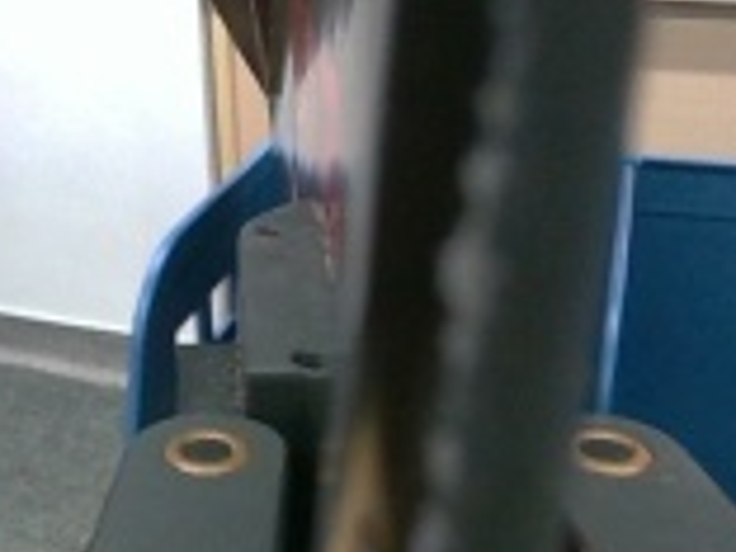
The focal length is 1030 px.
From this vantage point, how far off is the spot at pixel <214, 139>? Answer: 1.5 meters
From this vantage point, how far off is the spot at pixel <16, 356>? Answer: 1.8 meters
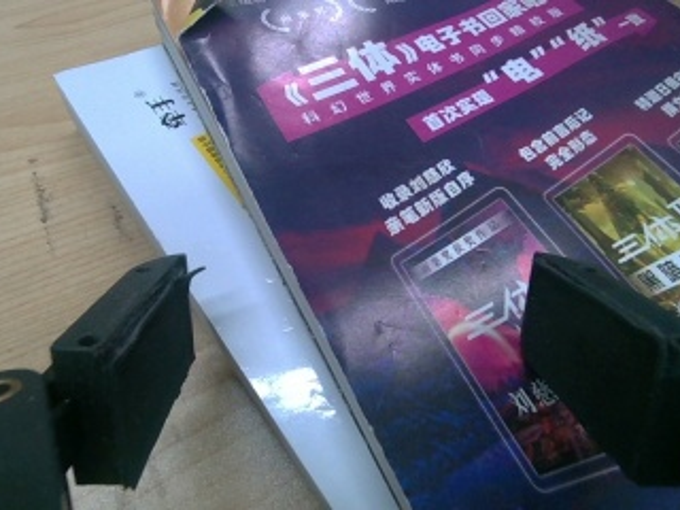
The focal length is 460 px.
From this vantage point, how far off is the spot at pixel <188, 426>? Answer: 0.1 meters
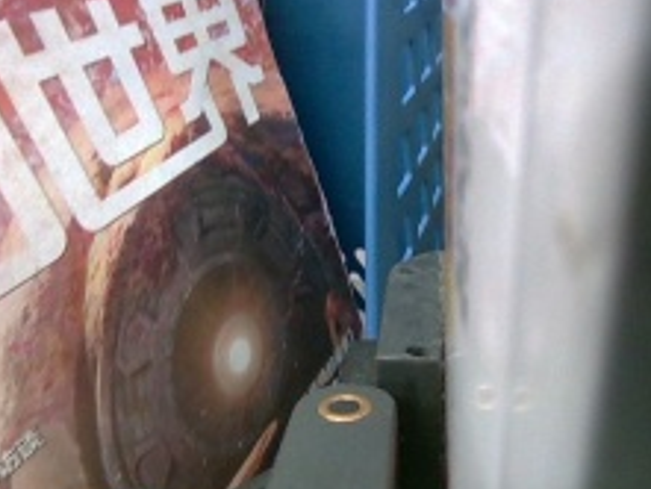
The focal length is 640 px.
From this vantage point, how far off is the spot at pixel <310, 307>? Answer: 0.2 meters
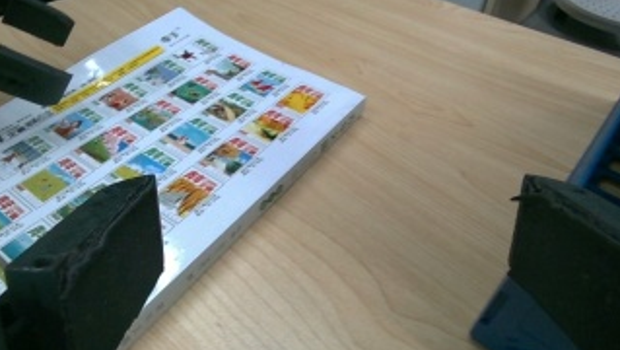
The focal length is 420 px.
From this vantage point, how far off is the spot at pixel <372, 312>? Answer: 0.2 meters
